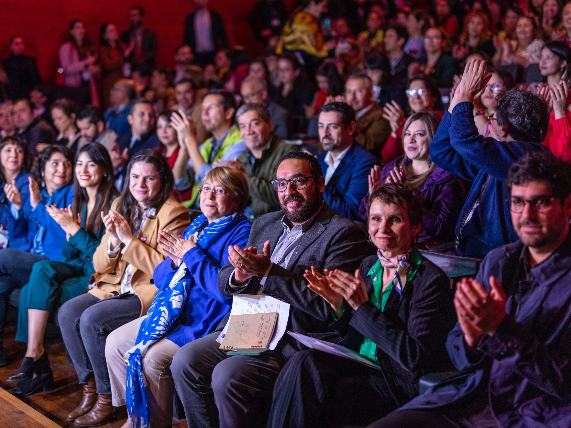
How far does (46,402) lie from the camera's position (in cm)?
281

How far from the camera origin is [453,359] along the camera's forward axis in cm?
158

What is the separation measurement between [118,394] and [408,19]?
15.8ft

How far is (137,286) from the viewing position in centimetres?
281

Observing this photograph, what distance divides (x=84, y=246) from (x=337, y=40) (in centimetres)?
476

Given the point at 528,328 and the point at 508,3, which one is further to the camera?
the point at 508,3

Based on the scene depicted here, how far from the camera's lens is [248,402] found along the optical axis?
6.46 feet

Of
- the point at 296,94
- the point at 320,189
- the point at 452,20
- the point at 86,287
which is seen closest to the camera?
the point at 320,189

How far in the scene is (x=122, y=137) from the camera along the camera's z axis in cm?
503

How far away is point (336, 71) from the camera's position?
522 centimetres

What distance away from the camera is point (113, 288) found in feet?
9.54

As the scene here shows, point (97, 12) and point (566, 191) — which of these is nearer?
point (566, 191)

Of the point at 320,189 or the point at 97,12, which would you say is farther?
the point at 97,12

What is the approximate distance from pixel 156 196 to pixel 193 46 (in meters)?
5.27

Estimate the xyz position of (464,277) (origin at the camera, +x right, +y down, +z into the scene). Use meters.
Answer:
(0.58, 0.21, 1.85)

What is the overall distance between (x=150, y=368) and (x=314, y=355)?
2.77ft

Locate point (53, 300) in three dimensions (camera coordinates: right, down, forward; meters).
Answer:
(-1.26, 0.46, 3.05)

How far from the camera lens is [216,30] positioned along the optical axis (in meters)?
7.66

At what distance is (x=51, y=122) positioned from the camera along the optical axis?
6.36m

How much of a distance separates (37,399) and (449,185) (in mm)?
2292

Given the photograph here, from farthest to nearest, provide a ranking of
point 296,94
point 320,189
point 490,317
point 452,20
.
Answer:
1. point 452,20
2. point 296,94
3. point 320,189
4. point 490,317

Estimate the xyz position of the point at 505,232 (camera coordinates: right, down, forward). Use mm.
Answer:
(821, 68, 2119)

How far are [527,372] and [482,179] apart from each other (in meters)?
0.97
